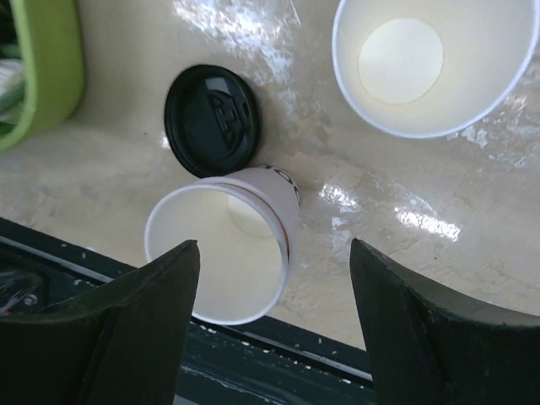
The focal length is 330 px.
So how far away from us is the point at 392,364 in this picture? I need it in cm. Reply in plain English. About 9.3 cm from the camera.
What is the distance between the camera and the point at 25,186? I need it in cm. Reply in plain English. It's roughly 36.7 cm from the lens.
Relative to the camera, is the point at 173,314 farther off than the point at 505,30? (Y/N) N.
Tell me how far into the scene the point at 291,26 sits, measured from the camera. I need it in cm. Reply in plain English. Looks like 25.9 cm.
What depth would a depth sensor at the camera report for the point at 163,319? I need it in cm. Reply in plain English. Roughly 10.1 cm from the viewpoint.
